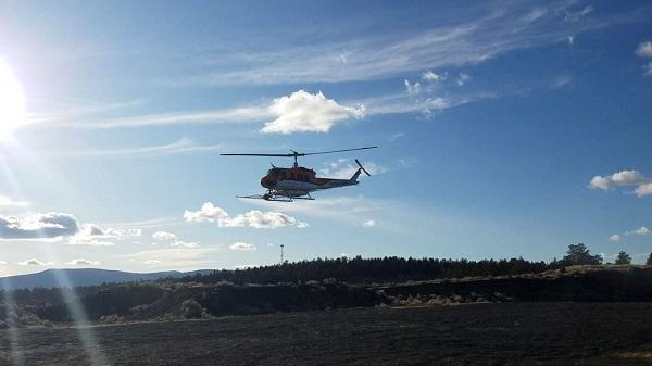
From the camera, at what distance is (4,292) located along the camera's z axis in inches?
2982

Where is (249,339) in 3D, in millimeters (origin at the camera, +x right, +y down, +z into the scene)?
(-2750, 5618, 27422)

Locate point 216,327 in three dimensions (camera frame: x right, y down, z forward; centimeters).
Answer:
(-477, 631, 3334)

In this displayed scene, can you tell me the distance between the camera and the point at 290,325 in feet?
107

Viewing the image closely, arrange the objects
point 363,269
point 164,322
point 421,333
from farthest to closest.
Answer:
point 363,269 > point 164,322 > point 421,333

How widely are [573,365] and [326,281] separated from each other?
112ft

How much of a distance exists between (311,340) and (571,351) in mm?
8590

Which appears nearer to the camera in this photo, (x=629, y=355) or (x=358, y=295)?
(x=629, y=355)

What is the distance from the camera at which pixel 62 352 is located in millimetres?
25641

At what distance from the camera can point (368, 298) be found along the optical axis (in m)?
49.3

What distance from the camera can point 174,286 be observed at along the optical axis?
57.9m

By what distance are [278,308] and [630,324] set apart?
930 inches

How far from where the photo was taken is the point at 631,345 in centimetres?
2355

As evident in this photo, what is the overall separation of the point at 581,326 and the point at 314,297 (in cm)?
2340

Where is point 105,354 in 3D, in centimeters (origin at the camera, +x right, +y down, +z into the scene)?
(-700, 546, 2431)

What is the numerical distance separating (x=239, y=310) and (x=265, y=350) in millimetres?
23569

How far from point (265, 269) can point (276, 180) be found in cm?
3273

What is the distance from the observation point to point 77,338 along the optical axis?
30656 mm

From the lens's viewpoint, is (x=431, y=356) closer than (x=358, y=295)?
Yes

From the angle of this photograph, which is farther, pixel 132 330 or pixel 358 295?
pixel 358 295

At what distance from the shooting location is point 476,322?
3111 cm

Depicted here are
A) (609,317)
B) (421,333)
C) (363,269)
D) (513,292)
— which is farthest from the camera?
(363,269)

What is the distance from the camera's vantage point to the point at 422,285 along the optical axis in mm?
51938
